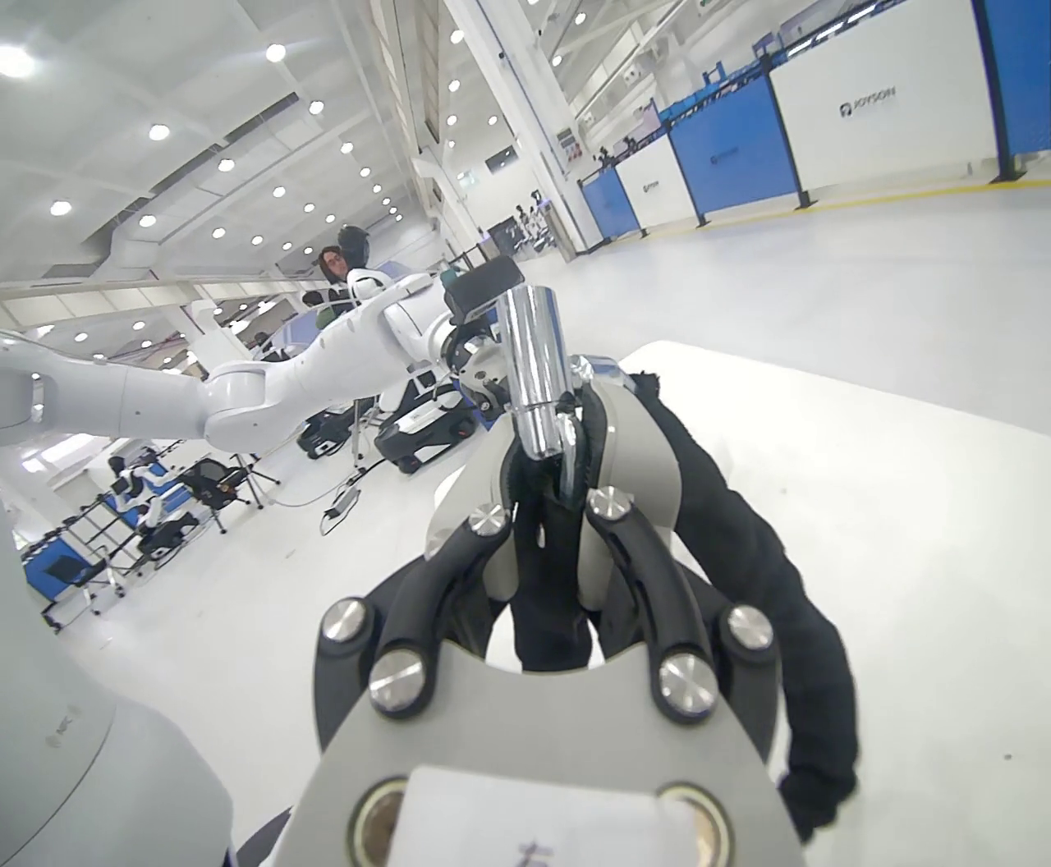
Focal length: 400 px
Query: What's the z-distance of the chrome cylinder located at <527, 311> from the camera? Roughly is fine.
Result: around 0.12 m
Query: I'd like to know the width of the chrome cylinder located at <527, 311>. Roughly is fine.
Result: around 0.02 m
